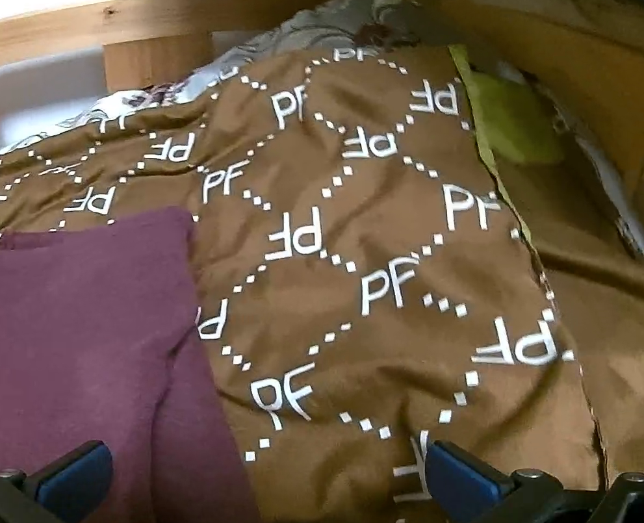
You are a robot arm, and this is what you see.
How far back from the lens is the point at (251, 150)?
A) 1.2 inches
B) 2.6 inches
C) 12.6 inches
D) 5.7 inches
C)
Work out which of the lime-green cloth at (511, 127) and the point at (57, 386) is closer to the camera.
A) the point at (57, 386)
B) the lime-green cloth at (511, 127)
A)
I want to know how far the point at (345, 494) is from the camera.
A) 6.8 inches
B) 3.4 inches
A)
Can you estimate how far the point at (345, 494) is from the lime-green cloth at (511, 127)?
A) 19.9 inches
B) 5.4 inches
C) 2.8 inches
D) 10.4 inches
D)
